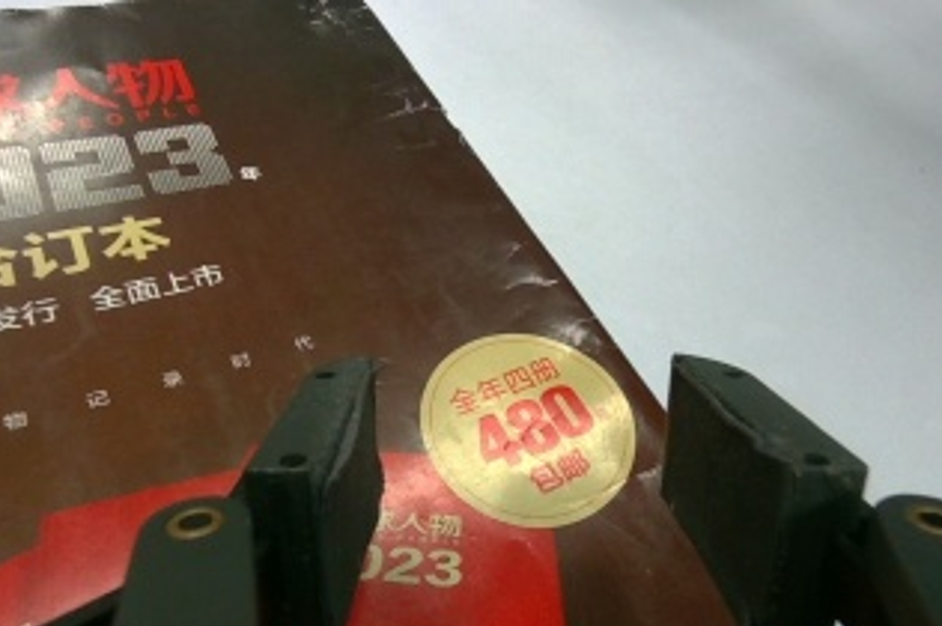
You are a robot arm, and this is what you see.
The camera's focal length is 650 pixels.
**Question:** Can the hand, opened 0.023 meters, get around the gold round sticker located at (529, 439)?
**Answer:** No

